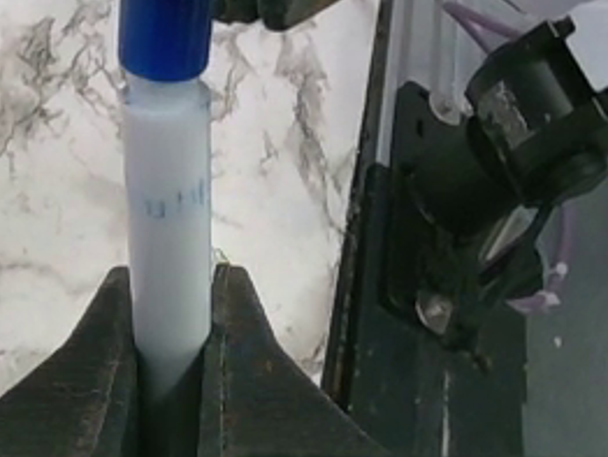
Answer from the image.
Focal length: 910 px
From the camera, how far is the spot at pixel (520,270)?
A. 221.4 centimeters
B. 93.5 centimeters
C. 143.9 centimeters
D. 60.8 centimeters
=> D.
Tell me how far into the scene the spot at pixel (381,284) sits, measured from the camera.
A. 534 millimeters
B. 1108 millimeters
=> A.
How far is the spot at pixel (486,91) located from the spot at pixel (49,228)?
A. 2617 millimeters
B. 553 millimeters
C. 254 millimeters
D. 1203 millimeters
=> C.
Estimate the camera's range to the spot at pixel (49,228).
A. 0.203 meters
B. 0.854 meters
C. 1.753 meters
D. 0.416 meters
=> D.
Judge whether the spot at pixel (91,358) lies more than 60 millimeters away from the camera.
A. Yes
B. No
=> A.
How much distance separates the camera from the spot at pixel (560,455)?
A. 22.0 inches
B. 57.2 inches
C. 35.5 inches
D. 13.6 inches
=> A.
